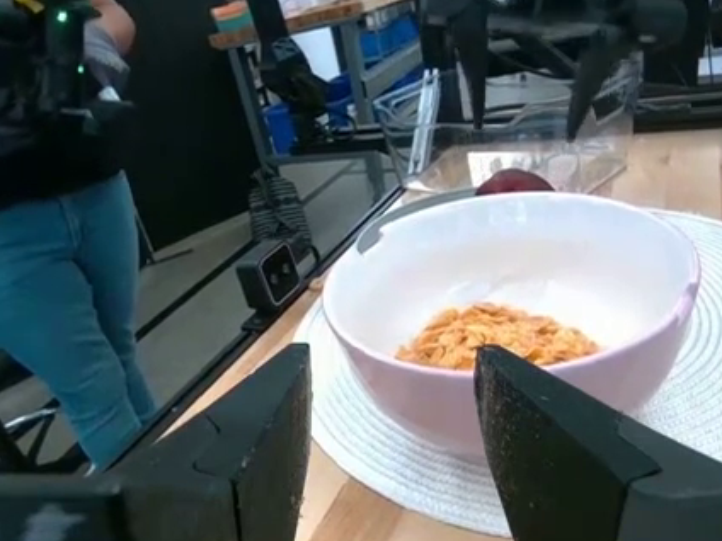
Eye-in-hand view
Relative to the red apple located at 513,179, the gripper is on the left.
To line up with the gripper, the bowl located at 569,256 should be shifted sideways, as seen in the image, to the left.
